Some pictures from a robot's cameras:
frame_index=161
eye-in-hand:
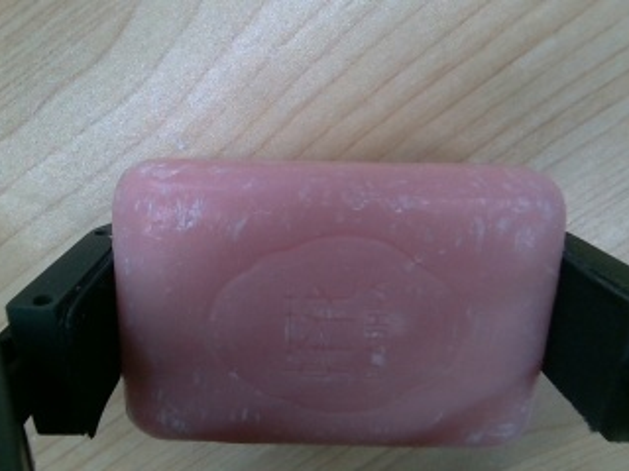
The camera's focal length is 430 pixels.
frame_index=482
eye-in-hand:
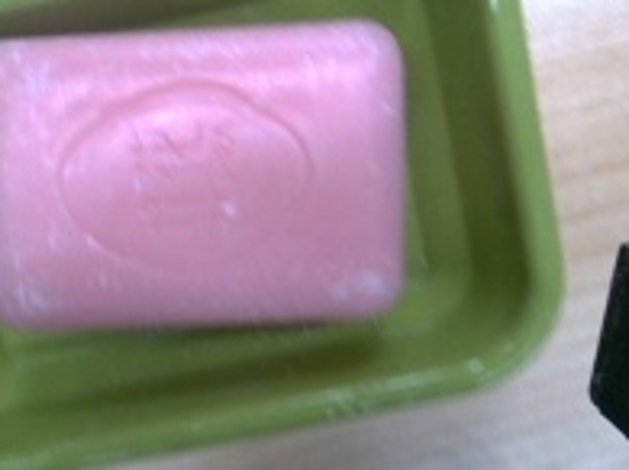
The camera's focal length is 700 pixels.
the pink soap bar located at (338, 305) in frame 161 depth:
0.070 meters
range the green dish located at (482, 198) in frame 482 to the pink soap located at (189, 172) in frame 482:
0.059 meters
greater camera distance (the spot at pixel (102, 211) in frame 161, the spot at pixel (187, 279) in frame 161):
the spot at pixel (102, 211) in frame 161
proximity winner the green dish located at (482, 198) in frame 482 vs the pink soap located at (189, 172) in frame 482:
the pink soap
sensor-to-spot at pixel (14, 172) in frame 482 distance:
0.112 meters
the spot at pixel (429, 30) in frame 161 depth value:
0.091 meters
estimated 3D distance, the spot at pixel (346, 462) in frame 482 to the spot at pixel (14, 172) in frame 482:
0.104 meters
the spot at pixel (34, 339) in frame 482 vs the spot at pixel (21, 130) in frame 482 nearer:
the spot at pixel (21, 130) in frame 482
